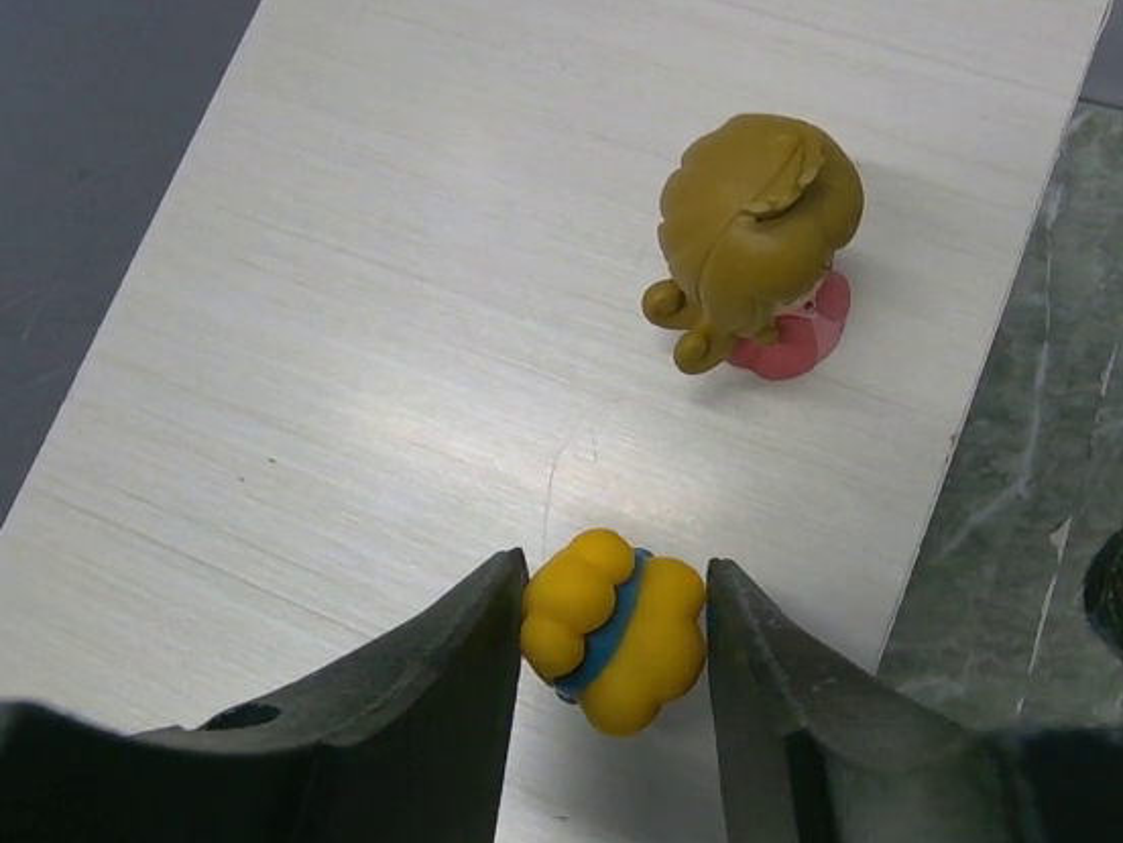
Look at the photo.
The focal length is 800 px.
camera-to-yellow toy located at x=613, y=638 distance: 12 cm
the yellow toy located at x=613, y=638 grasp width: 3 cm
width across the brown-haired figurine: 3 cm
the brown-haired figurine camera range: 12 cm
